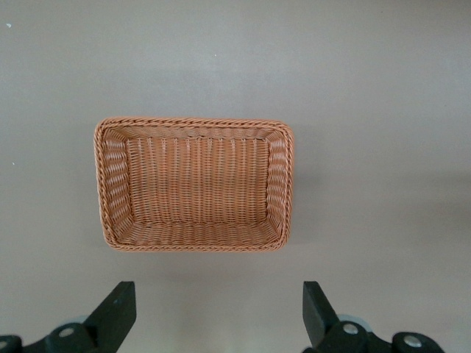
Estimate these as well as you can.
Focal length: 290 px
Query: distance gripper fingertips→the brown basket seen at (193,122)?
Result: ~36 cm
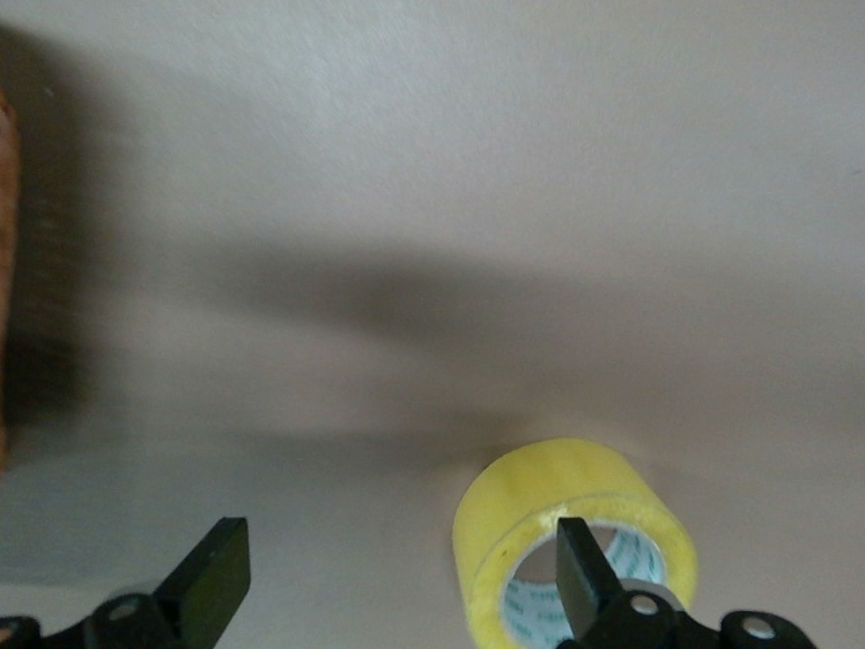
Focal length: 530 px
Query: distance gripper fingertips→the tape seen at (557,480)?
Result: ~9 cm
